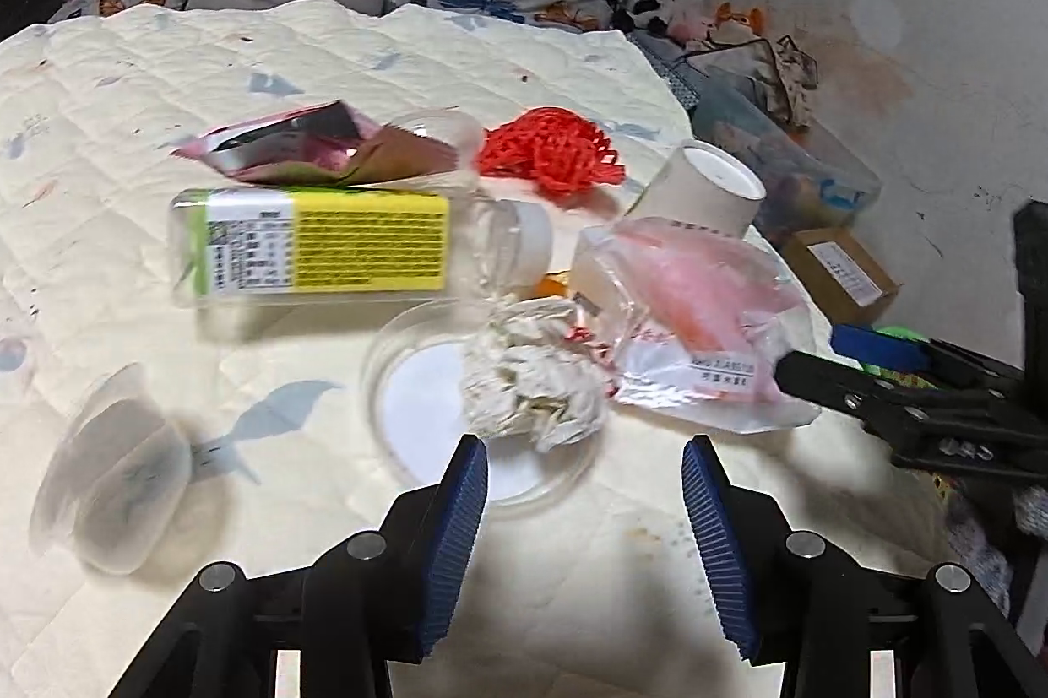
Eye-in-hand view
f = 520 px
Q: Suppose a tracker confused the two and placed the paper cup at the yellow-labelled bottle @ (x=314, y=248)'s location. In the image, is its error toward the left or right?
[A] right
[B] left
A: B
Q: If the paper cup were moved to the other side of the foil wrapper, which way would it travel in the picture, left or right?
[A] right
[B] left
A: B
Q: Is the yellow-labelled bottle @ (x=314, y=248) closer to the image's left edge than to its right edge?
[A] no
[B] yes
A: B
